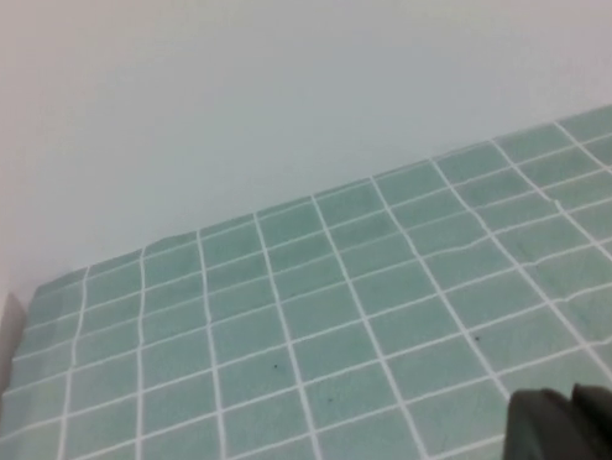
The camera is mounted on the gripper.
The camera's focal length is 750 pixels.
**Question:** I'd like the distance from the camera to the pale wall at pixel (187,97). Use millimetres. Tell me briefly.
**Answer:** Estimated at 524 millimeters.

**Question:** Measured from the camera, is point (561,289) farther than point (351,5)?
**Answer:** No

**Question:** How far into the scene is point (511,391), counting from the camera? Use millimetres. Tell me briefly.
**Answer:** About 365 millimeters.

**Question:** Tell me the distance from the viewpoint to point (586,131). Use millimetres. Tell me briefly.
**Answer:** Close to 562 millimeters.

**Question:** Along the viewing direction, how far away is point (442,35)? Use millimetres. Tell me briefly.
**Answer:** About 535 millimeters.

